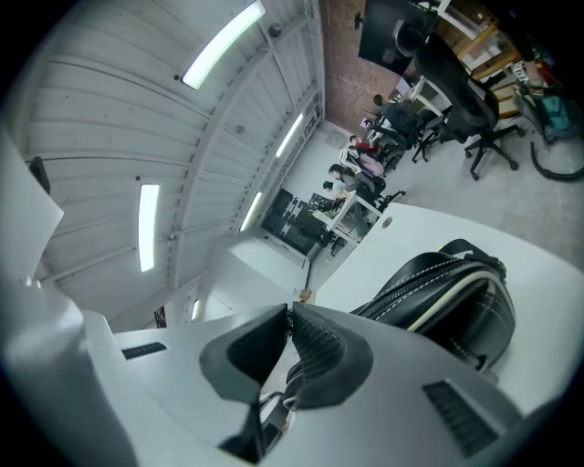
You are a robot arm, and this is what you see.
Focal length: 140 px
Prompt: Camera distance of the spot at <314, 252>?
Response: approximately 4.558 m

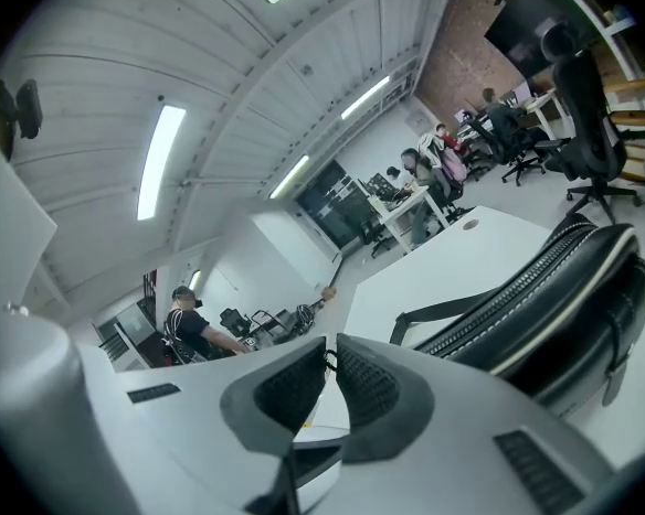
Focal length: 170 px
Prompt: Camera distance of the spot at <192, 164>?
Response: approximately 1.657 m

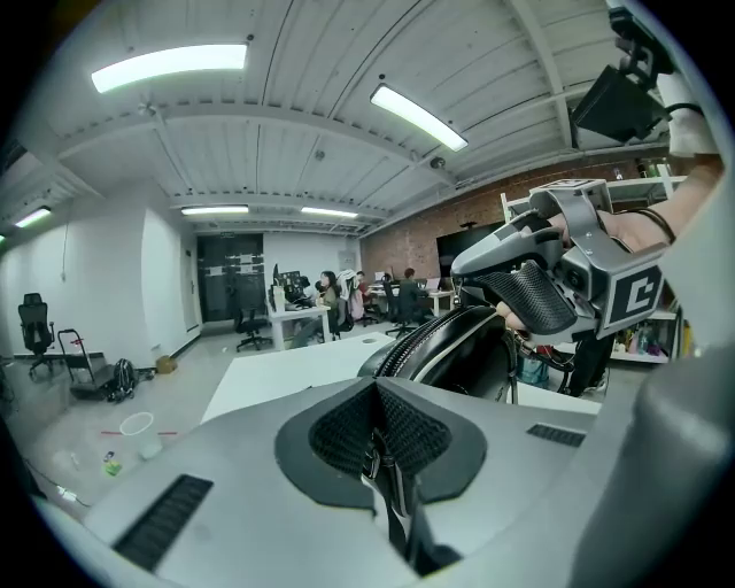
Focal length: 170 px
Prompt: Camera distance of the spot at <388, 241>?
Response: approximately 4.494 m

